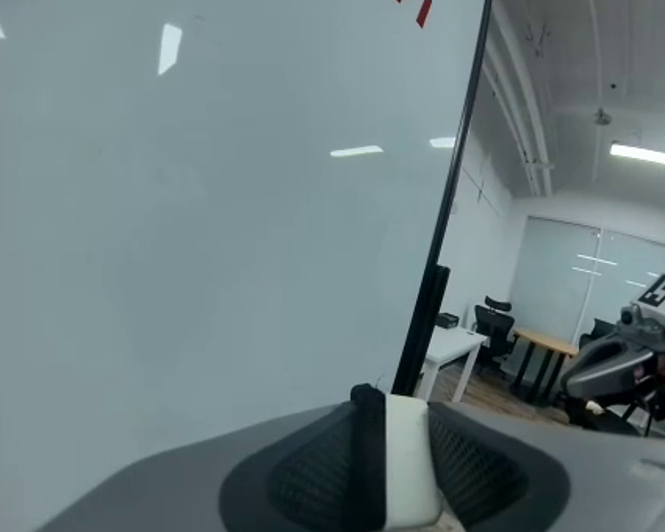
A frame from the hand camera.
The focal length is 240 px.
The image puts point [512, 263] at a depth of 267 cm.
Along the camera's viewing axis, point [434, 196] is 23 cm out.
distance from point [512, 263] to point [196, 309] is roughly 360 cm
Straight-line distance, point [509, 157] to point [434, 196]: 346 cm.
